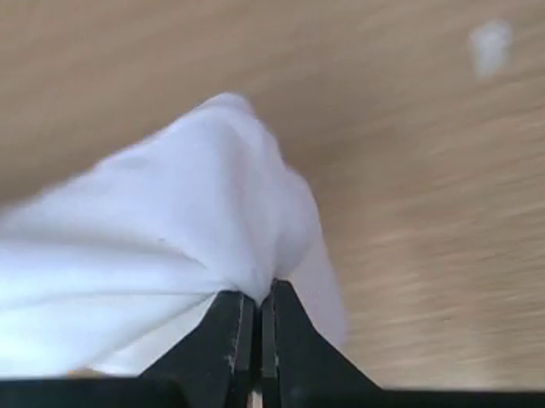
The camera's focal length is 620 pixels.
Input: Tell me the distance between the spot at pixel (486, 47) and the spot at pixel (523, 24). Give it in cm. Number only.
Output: 2.2
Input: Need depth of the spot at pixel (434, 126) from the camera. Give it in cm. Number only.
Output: 34.6
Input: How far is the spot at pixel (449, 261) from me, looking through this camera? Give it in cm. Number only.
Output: 33.4
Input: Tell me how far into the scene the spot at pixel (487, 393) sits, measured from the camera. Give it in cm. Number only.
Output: 3.5
